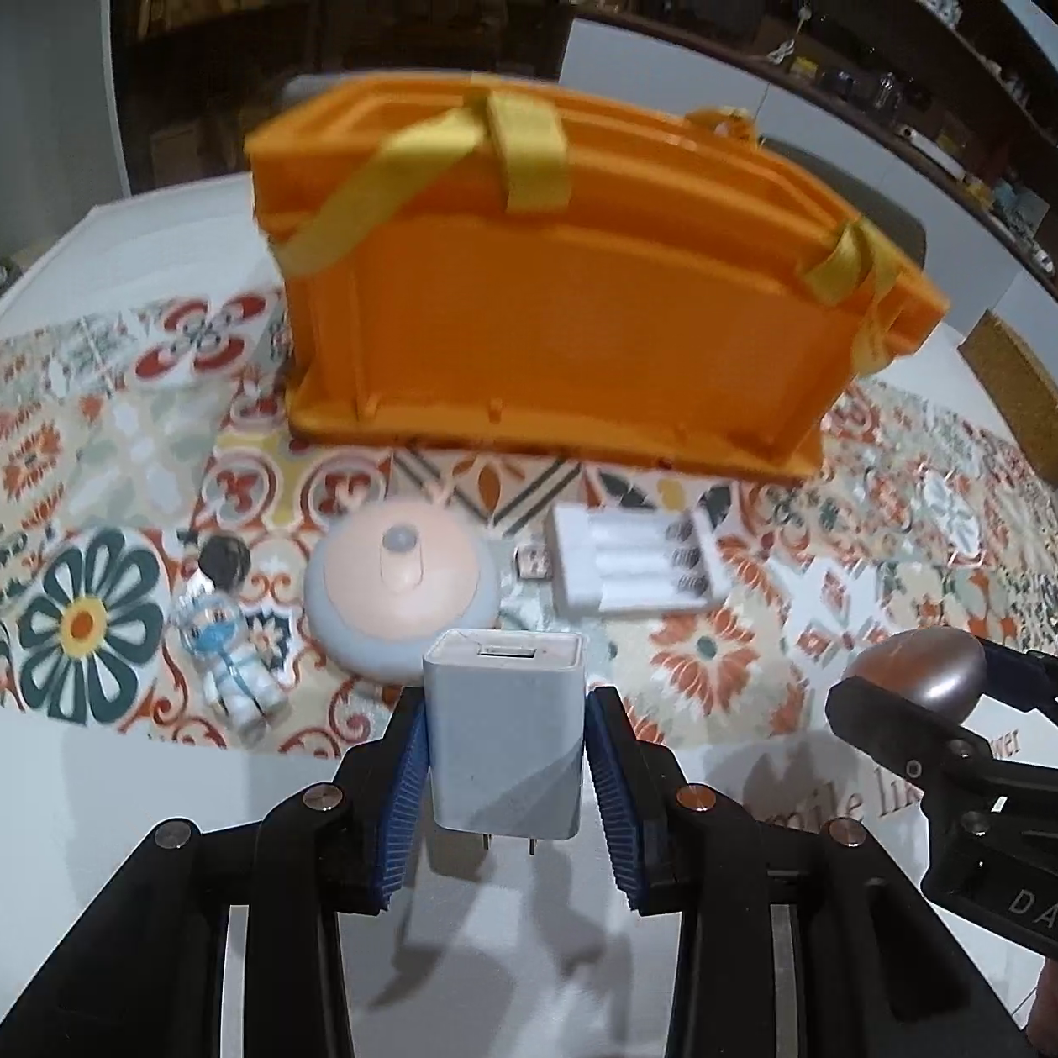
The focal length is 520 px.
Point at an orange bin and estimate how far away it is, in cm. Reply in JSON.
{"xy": [619, 282], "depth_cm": 16.4}
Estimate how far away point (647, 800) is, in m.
0.076
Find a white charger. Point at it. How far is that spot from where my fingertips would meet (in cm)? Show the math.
Where the fingertips would meet: pixel (507, 706), depth ~ 13.1 cm
White charger: pixel (502, 692), depth ~ 10.5 cm
Forward = object depth - fingertip depth = 10.5 - 13.1 = -2.6 cm
Right of the fingertips ~ -0.1 cm
Down from the fingertips ~ -1.0 cm
Total distance = sqrt(forward**2 + right**2 + down**2) = sqrt((-2.6)**2 + (-0.1)**2 + (-1.0)**2) = 2.8 cm
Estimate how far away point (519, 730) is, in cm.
10.4
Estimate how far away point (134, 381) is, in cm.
23.8
